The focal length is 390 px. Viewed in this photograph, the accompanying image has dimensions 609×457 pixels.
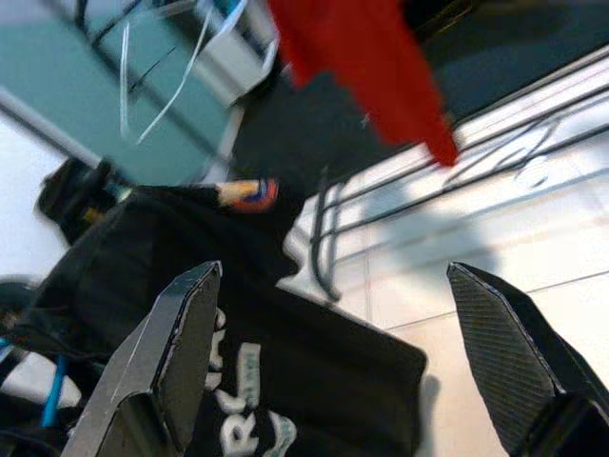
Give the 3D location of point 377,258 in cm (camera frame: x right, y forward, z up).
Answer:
(20.7, 109.0, -10.3)

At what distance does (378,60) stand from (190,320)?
0.635 m

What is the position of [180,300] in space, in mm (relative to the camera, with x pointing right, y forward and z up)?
(-29, 89, -18)

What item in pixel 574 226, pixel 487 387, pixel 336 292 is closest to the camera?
pixel 487 387

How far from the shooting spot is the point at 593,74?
3.314 ft

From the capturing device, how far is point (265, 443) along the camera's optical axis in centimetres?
41.4

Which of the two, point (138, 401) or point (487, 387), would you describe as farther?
point (487, 387)

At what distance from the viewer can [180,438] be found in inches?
2.91

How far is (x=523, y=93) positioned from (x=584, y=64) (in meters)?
0.151

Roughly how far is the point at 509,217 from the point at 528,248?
100 millimetres

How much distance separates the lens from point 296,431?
449mm

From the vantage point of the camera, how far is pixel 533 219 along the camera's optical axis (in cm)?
89.5

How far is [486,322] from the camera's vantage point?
93 millimetres

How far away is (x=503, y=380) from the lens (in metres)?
0.084

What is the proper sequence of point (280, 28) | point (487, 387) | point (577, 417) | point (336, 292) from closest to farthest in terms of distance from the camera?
point (577, 417), point (487, 387), point (280, 28), point (336, 292)

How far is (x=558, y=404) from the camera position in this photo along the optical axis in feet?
0.227

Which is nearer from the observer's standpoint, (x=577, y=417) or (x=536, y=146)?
(x=577, y=417)

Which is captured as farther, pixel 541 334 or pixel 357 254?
pixel 357 254

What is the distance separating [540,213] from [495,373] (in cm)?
95.4

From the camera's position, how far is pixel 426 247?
1.014 m

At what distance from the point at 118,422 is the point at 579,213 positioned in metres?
1.005

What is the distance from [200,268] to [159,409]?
1.67 inches

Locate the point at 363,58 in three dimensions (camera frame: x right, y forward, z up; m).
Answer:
(0.099, 0.634, 0.269)
